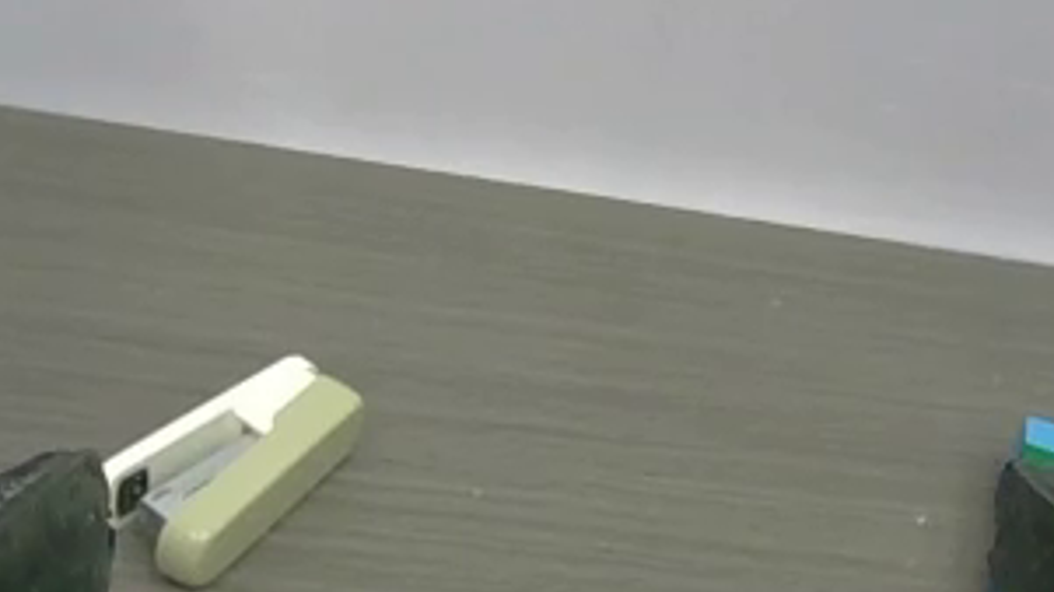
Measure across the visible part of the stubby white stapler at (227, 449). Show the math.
Physical span ≈ 5.1 cm
Edges: (192, 410), (286, 513)
Span in the image = √((286 − 192)² + (513 − 410)²) = 139 px
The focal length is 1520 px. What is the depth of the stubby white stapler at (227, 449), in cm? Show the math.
Depth = focal length × physical span / span in the image = 1520 × 5.1 / 139 = 55.8 cm
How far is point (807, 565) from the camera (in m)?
0.59
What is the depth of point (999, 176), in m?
0.80
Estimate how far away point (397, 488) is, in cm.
57.8
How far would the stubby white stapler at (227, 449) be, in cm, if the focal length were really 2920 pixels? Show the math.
Depth = focal length × physical span / span in the image = 2920 × 5.1 / 139 = 107.1 cm
